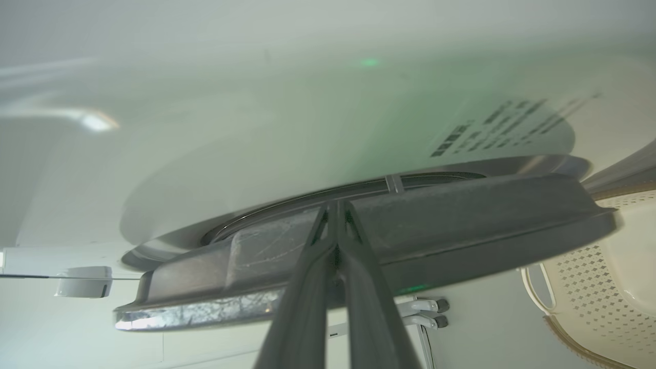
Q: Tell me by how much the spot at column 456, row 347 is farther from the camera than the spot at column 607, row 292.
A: 48.6 cm.
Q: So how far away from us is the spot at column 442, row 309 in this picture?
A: 90.5 cm.
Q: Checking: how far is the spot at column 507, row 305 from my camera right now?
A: 62.5 cm.
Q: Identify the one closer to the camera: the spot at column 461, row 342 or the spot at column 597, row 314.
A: The spot at column 597, row 314.
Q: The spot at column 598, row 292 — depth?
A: 37.4 cm.
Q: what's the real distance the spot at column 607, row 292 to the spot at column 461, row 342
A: 55.8 cm.
